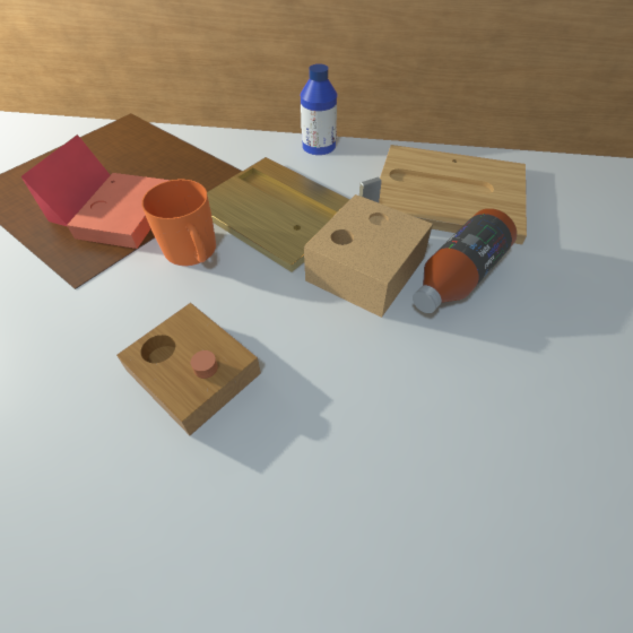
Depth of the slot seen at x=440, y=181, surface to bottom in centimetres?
About 0.8 centimeters.
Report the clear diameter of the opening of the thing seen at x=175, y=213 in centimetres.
About 7.7 centimeters.
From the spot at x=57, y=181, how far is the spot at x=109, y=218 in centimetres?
About 10.0 centimeters.
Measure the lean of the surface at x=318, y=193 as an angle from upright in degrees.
About 89°.
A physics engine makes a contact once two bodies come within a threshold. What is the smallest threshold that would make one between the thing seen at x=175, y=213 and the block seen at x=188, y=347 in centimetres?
About 6.9 centimeters.
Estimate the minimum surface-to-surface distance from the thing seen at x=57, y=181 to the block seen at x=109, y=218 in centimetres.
About 0.8 centimeters.
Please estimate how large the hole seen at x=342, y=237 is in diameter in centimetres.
About 2.8 centimeters.
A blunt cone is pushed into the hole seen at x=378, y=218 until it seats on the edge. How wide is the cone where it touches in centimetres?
About 2.5 centimeters.
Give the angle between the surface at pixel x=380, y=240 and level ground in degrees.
About 0°.
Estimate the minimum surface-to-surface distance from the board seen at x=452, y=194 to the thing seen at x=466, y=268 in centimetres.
About 0.8 centimeters.
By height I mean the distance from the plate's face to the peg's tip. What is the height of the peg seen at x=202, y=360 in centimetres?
About 1.5 centimeters.
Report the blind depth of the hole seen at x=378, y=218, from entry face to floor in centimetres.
About 0.5 centimeters.
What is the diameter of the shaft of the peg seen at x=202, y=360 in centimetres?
About 2.4 centimeters.
